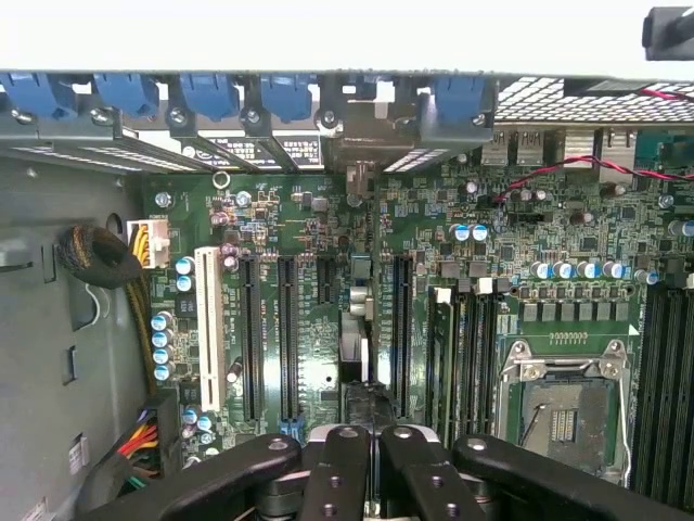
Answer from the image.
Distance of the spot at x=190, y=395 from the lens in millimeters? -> 232
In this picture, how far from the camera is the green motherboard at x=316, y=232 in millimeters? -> 227
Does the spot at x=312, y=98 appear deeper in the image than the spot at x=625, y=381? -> no
